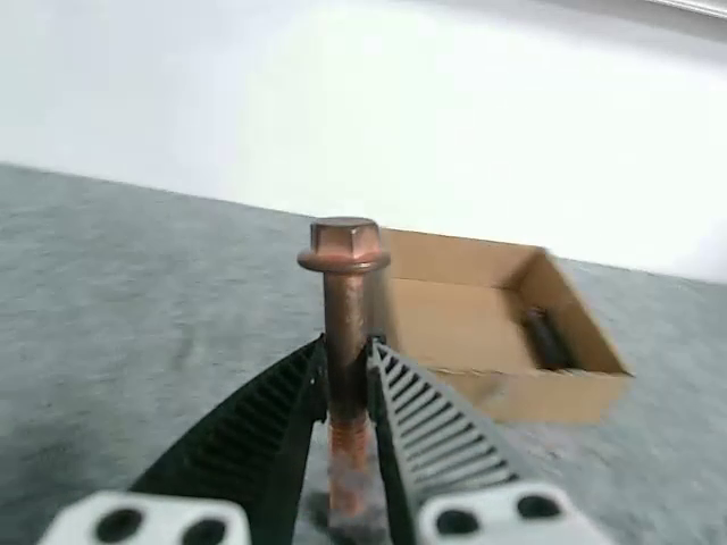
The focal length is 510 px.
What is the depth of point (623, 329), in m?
0.444
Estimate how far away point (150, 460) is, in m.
0.268
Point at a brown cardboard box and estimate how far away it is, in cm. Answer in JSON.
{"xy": [458, 298], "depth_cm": 43.3}
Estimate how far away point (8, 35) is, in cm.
42.0
